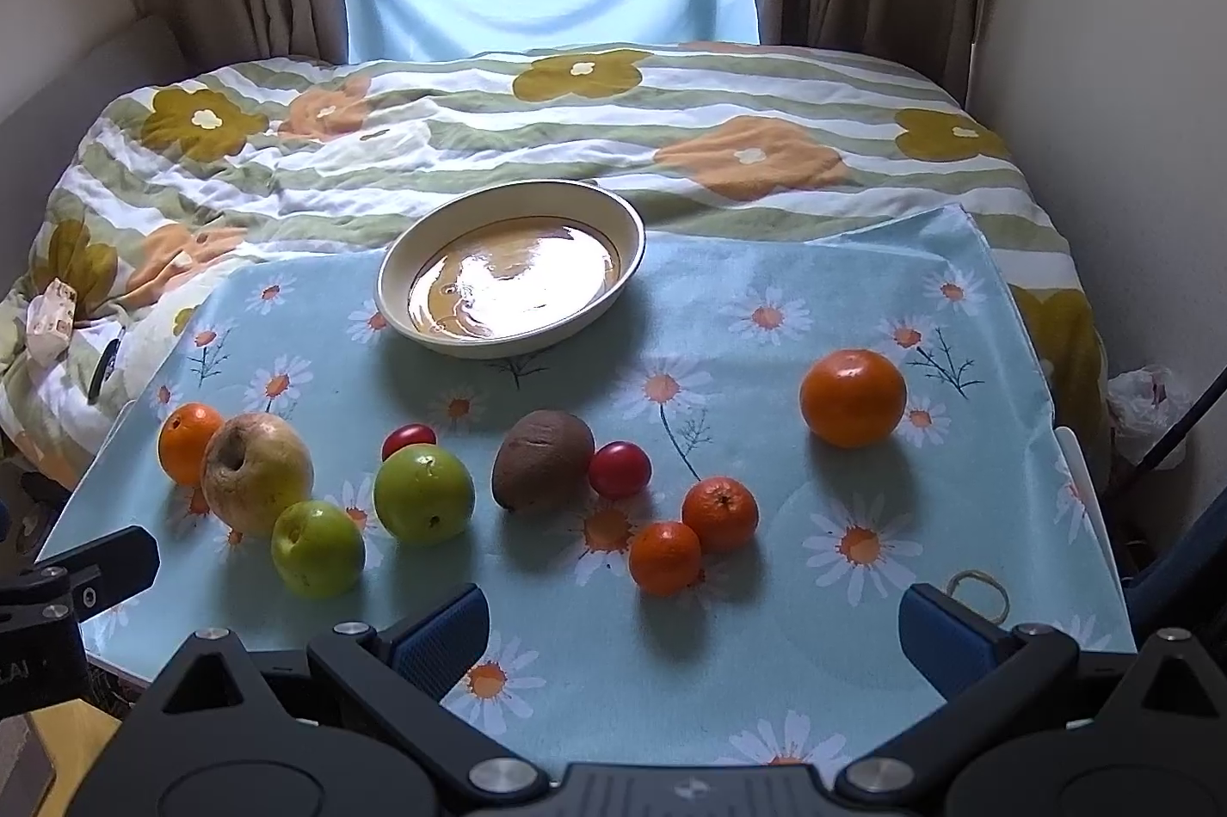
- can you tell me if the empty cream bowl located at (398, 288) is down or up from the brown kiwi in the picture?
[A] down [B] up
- B
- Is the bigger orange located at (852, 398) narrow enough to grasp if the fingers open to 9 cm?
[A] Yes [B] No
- A
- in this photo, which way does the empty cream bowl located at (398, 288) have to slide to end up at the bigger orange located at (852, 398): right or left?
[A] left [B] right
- B
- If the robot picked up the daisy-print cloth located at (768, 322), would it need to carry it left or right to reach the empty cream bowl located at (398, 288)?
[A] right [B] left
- B
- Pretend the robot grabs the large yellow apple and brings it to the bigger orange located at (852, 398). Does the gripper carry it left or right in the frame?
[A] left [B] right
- B
